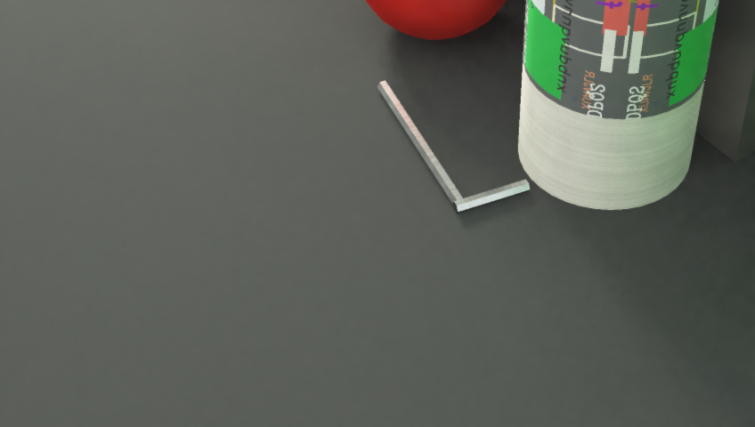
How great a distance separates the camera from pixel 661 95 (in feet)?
1.39

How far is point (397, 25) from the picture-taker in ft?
1.67

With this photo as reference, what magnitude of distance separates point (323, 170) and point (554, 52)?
0.10 m

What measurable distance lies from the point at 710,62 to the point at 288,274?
0.16 metres

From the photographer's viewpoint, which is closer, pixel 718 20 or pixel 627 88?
pixel 627 88

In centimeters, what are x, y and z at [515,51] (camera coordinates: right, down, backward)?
(5.3, -6.2, -52.0)

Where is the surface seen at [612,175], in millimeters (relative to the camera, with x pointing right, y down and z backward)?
(77, -12, -446)

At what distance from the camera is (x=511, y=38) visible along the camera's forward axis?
52.6 cm

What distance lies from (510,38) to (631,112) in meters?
0.11

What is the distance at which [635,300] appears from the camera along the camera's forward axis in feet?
1.41

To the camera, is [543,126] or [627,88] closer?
[627,88]

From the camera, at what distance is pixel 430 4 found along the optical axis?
1.619 feet

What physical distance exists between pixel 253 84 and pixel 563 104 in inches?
5.17

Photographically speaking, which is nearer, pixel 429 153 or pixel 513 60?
pixel 429 153

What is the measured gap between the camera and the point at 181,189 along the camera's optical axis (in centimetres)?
47.1

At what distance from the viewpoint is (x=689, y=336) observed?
0.42 m

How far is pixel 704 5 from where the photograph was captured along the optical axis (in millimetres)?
409

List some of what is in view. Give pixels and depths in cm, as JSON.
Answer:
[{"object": "hex key", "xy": [438, 168], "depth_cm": 46.9}]
